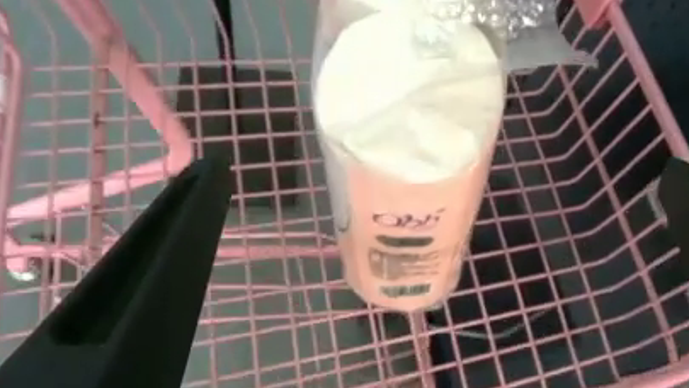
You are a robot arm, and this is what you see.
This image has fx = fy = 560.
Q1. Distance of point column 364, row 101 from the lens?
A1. 21.5 cm

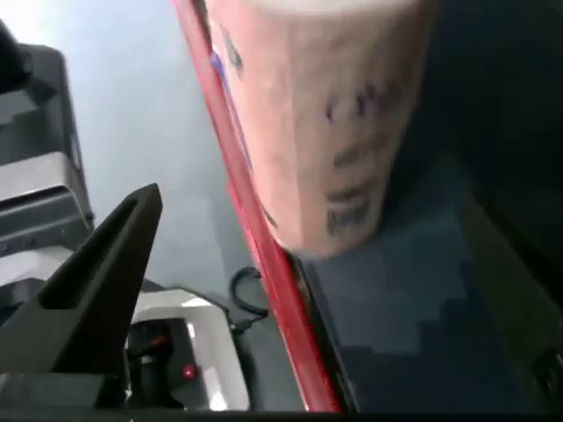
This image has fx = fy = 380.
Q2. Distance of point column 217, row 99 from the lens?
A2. 34.8 cm

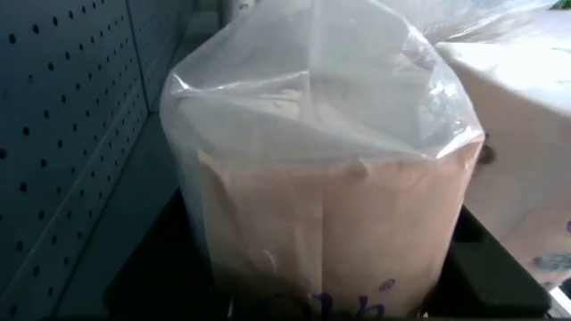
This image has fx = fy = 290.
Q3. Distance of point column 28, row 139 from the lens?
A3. 18.6 cm

